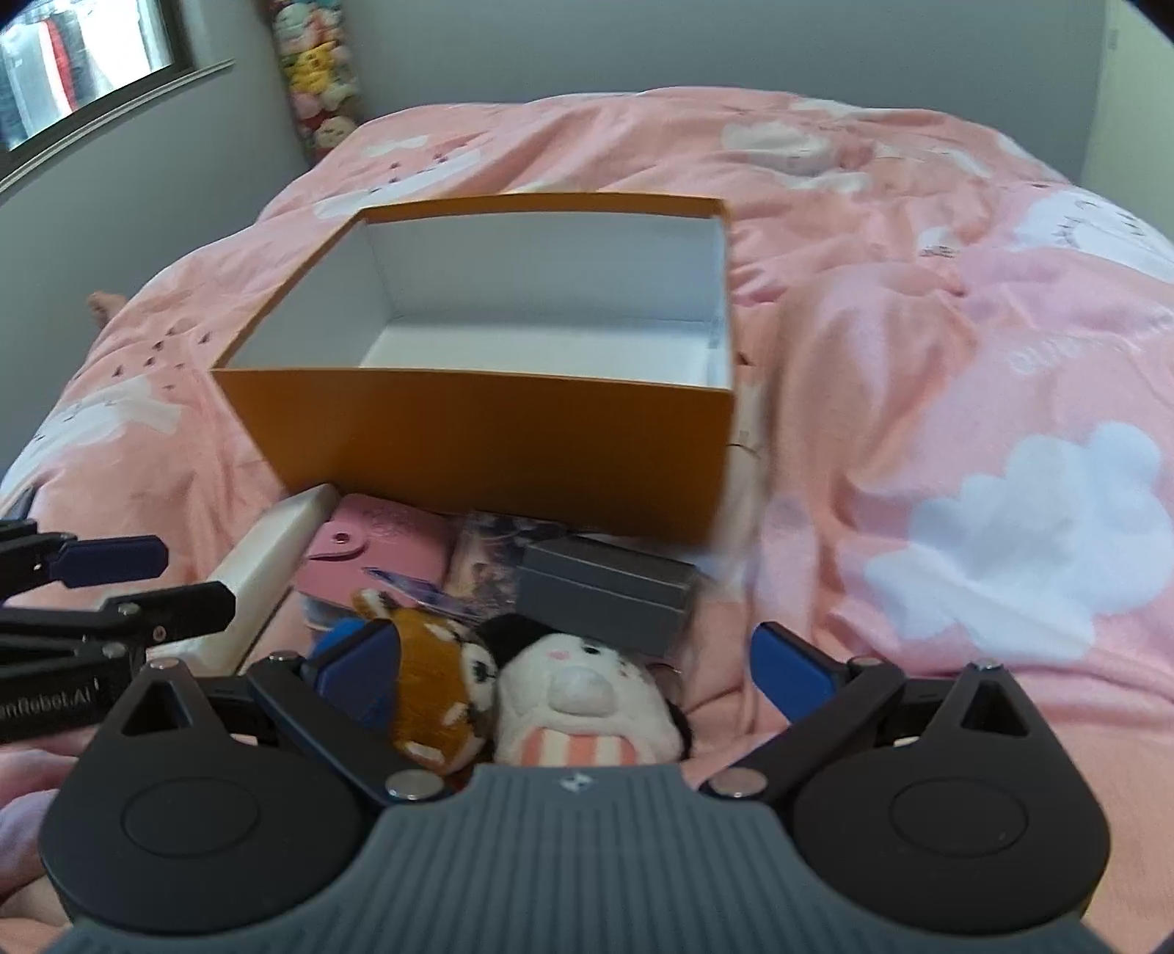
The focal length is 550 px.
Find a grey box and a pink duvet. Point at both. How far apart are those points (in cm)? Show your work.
Grey box: at (629, 601), depth ≈ 23.2 cm
Pink duvet: at (952, 481), depth ≈ 21.5 cm
Difference in the image plane ≈ 16.2 cm
Depth difference = 23.2 - 21.5 = 1.7 cm
Distance = √(difference in the image plane² + depth difference²) = √(16.2² + 1.7²) = 16.3 cm
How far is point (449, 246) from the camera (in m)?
0.419
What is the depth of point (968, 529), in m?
0.203
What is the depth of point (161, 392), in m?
0.391
